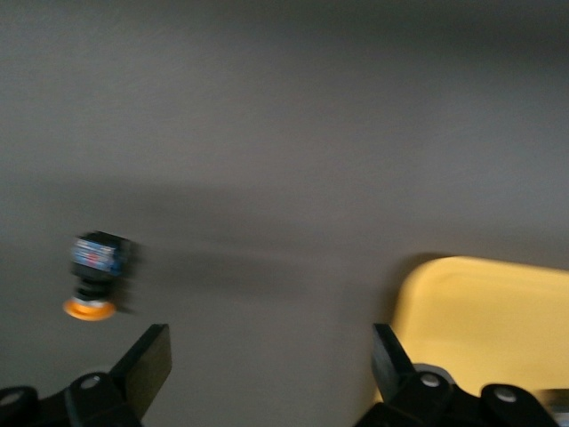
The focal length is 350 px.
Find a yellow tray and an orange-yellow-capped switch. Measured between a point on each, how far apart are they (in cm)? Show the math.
Yellow tray: pixel (489, 311), depth ≈ 31.5 cm
Orange-yellow-capped switch: pixel (96, 275), depth ≈ 31.6 cm
Difference across the image ≈ 36.5 cm
Depth difference = 31.6 − 31.5 = 0.1 cm
Total distance = √(difference across the image² + depth difference²) = √(36.5² + 0.1²) = 36.5 cm
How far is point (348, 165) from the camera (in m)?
0.301
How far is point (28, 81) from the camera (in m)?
0.311
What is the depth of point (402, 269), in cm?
31.6
